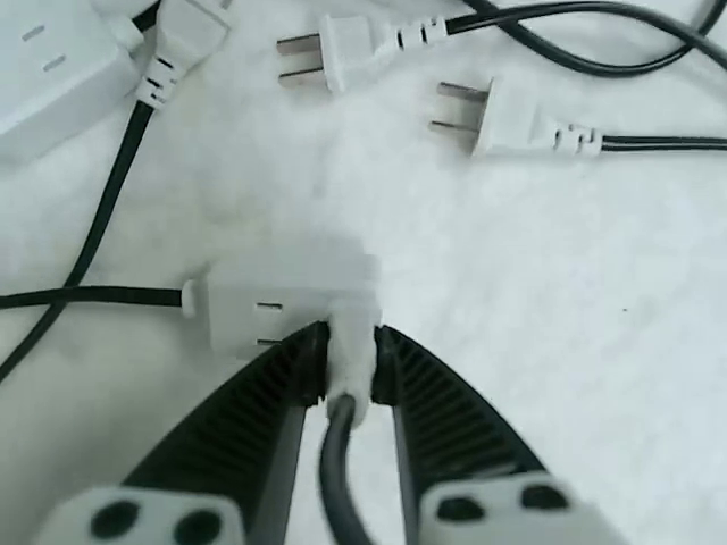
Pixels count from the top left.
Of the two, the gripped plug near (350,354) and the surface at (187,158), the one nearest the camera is the gripped plug near (350,354).
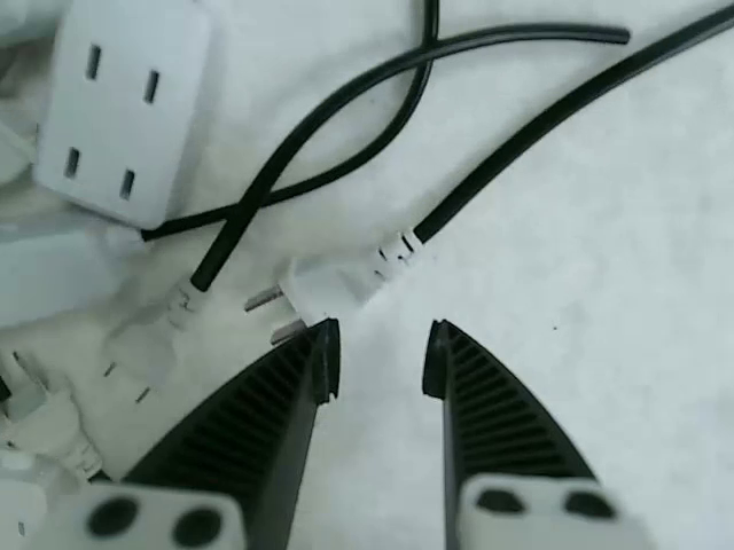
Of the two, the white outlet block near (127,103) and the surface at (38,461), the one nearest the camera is the white outlet block near (127,103).
